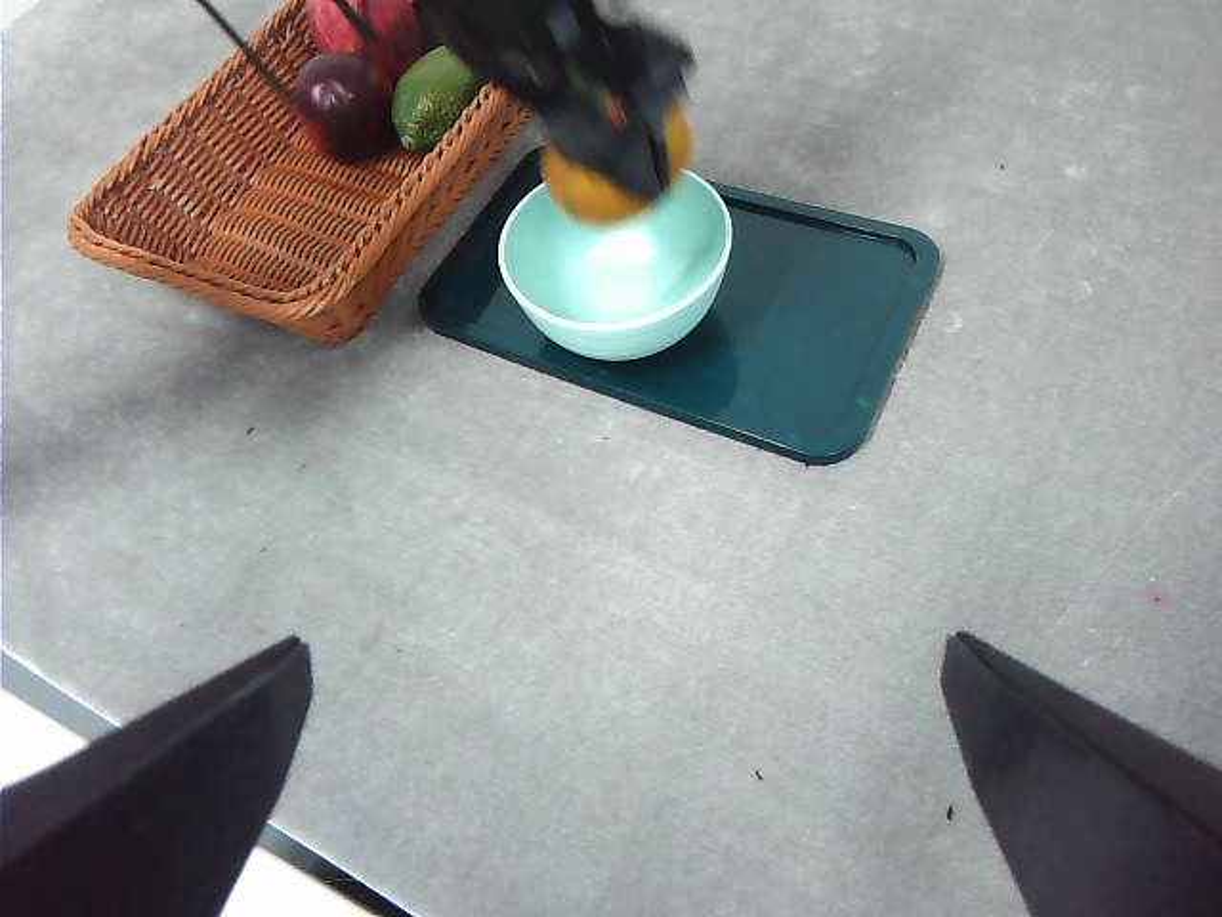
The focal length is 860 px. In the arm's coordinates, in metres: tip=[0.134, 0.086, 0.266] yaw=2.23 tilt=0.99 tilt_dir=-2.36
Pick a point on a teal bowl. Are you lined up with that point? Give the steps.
Teal bowl: pixel (617, 291)
Where the gripper would land if lowered vertically: (735, 909)
Gap right in the picture ~ -0.045 m
Gap up in the picture ~ 0.306 m
Picture right, in the arm's axes = (cos(yaw), sin(yaw)) = (cos(2.23), sin(2.23)) = (-0.612, 0.790)
Picture up, in the arm's axes = (-sin(yaw), cos(yaw)) = (-0.790, -0.612)
Move = gap right * picture right + gap up * picture up = -0.045 * (-0.612, 0.790) + 0.306 * (-0.790, -0.612) = (-0.214, -0.223) m
New position = tip + move = (0.134, 0.086) + (-0.214, -0.223) = (-0.080, -0.137) m
Length of the move = sqrt((-0.214)**2 + (-0.223)**2) = 0.309 m
Lined up (within 0.02 m)? 0.309 >= 0.02, so no
